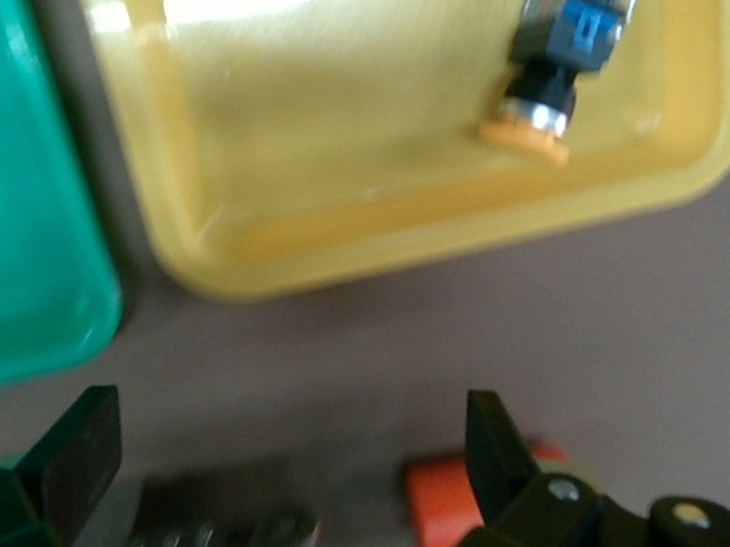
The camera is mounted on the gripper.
Pointing the TCP at the yellow tray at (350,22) means moving it in the image up.
The forward offset of the yellow tray from the gripper's fingertips along the approach axis is 0.106 m.
Looking through the camera, the yellow-capped button is about 0.235 m away.
To grasp the yellow tray, the jaws have to slide right.
From the hand's current position, the yellow-capped button is to the right.
